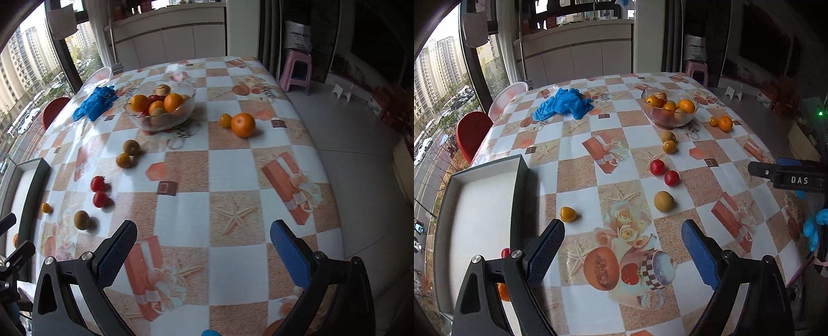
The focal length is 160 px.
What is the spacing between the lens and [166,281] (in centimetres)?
14.0

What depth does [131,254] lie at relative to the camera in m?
0.157

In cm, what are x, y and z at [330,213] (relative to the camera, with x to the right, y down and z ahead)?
(16.5, 4.9, 15.3)

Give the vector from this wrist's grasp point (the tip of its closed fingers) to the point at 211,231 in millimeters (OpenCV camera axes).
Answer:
(8, 24, 39)

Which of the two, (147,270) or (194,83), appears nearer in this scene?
(147,270)

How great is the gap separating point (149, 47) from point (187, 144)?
1526 mm

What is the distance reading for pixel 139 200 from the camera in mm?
192

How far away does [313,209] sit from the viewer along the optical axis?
6.33 inches

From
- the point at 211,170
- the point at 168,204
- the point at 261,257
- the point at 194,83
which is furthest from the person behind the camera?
the point at 194,83

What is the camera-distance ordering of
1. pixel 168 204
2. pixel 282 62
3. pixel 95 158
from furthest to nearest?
pixel 282 62 → pixel 95 158 → pixel 168 204

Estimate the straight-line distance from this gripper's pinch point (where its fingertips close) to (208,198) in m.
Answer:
0.061

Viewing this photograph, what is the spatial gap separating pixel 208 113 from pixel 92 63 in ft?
6.054

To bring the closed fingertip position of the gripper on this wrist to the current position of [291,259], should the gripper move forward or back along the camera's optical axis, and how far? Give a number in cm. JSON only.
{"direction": "back", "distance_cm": 5.8}

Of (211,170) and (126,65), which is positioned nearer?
(211,170)

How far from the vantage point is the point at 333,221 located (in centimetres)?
14.8

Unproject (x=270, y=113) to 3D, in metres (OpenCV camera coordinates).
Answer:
(0.122, -0.115, 0.255)

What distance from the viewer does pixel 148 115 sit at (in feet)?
0.845

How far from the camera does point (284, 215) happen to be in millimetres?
166

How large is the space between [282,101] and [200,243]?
0.999 ft

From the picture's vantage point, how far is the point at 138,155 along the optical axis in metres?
0.233

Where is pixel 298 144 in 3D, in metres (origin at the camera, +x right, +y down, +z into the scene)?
(0.149, -0.050, 0.212)

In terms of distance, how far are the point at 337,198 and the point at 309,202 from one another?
2.937ft

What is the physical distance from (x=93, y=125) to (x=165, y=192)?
27.7 centimetres

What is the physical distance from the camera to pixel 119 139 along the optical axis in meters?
0.259

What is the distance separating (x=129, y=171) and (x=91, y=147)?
131mm

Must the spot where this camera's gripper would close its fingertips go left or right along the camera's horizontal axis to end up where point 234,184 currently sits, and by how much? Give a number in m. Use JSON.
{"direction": "right", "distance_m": 0.037}

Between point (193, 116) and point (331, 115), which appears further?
point (331, 115)
